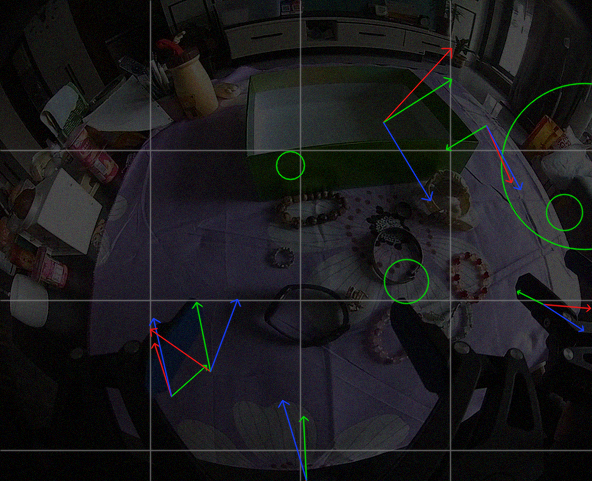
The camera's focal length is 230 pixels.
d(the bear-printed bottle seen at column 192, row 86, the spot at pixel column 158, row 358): 41.5 cm.
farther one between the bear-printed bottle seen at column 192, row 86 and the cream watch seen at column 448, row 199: The bear-printed bottle.
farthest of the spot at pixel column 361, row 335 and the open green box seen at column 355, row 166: The open green box seen at column 355, row 166.
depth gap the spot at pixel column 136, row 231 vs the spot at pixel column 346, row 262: 3.9 cm.
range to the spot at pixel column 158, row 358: 6.5 cm.
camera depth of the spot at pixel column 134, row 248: 24.9 cm.
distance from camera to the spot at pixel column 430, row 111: 27.2 cm.
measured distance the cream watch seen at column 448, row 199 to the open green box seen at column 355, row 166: 14.0 cm.
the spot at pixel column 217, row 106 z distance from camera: 38.1 cm.
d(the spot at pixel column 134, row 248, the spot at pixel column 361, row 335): 29.3 cm.
